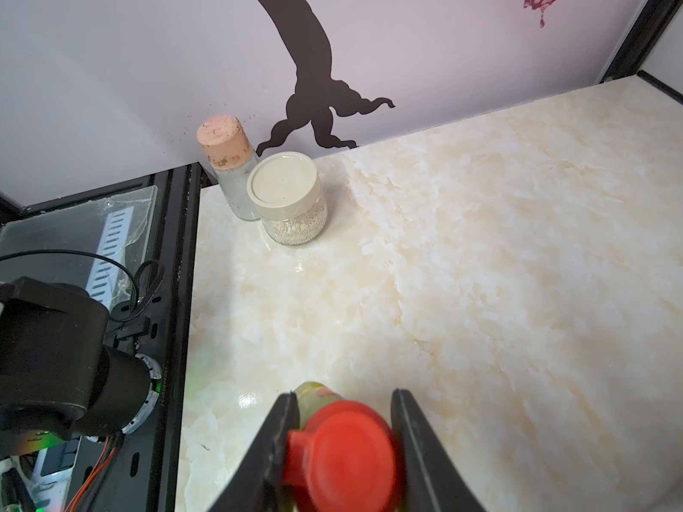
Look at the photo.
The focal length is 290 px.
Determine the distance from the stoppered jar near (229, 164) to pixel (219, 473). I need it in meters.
0.272
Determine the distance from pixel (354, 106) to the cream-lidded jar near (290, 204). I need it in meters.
0.238
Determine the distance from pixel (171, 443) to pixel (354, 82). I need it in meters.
0.455
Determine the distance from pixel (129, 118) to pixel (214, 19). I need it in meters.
0.175
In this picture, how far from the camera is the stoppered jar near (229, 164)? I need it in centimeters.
31.4
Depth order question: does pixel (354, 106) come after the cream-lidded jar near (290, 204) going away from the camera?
yes
